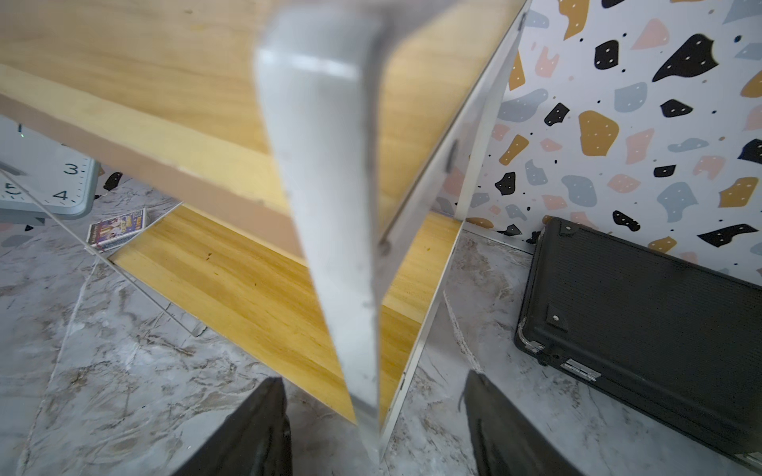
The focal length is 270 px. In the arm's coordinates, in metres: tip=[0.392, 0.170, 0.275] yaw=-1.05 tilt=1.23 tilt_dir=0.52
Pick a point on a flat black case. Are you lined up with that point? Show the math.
Flat black case: pixel (639, 309)
Where the gripper would land, going straight down: (378, 471)
Error right in the image: about 0.318 m
Error up in the image: about 0.139 m
Image right, in the arm's axes = (cos(yaw), sin(yaw)) = (cos(-1.05), sin(-1.05)) = (0.498, -0.867)
Image up, in the arm's axes = (-sin(yaw), cos(yaw)) = (0.867, 0.498)
Move = error right * image right + error up * image up = 0.318 * (0.498, -0.867) + 0.139 * (0.867, 0.498) = (0.279, -0.206) m
Goal = tip + move = (0.392, 0.170) + (0.279, -0.206) = (0.671, -0.036) m
Length of the move = sqrt(0.279^2 + (-0.206)^2) = 0.347 m
Lined up (within 0.02 m)? 0.347 >= 0.02, so no
